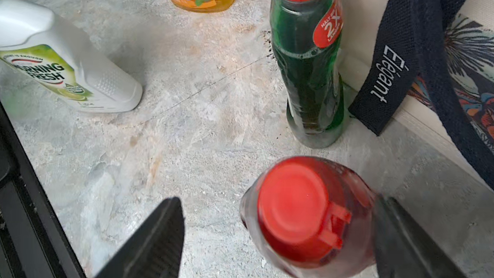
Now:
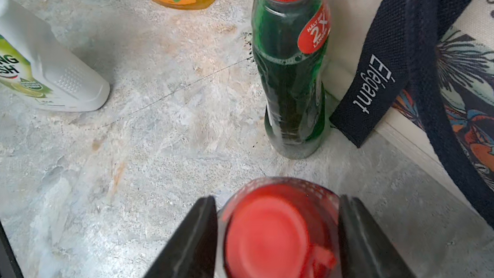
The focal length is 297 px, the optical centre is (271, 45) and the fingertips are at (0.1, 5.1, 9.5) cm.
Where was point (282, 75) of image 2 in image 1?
[300, 69]
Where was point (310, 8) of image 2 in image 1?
[323, 5]
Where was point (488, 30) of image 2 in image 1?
out of view
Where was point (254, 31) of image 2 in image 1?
[272, 30]
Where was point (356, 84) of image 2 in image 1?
[372, 74]
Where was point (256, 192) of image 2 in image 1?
[281, 163]
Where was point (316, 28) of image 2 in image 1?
[330, 23]
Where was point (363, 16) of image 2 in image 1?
[375, 9]
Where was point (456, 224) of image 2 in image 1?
[477, 205]
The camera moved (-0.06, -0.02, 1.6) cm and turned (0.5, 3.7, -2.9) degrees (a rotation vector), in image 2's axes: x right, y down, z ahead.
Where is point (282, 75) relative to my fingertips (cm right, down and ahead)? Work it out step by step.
Same point in image 1: (300, 69)
Lens distortion: small
Corrected for the turn = (300, 69) rotated by (-0.5, -3.7, 2.9) degrees = (279, 72)
Shift in x = 279 − 282 = -3 px, too small to triangulate
Depth ≈ 17.1 cm
Right of the camera = (x − centre x) × depth ÷ focal length = (282 − 271) × 17.1 ÷ 297 = 0.6 cm
Down from the camera = (y − centre y) × depth ÷ focal length = (75 − 45) × 17.1 ÷ 297 = 1.7 cm
From the fingertips = (right, down, depth) − fingertips = (0.6, 1.7, 17.1) − (0.1, 5.1, 9.5) = (0.5, -3.4, 7.6) cm
Between the fingers? no
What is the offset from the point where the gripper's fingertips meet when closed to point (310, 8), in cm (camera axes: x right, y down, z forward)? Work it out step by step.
Same point in image 1: (323, 5)
Lens distortion: small
Corrected for the turn = (323, 5) rotated by (-0.5, -3.7, 2.9) degrees = (305, 10)
Shift in x = 305 − 310 = -5 px, too small to triangulate
Depth ≈ 14.9 cm
Right of the camera = (x − centre x) × depth ÷ focal length = (310 − 271) × 14.9 ÷ 297 = 2.0 cm
Down from the camera = (y − centre y) × depth ÷ focal length = (8 − 45) × 14.9 ÷ 297 = -1.9 cm
From the fingertips = (right, down, depth) − fingertips = (2.0, -1.9, 14.9) − (0.1, 5.1, 9.5) = (1.9, -7.0, 5.4) cm
Between the fingers? no
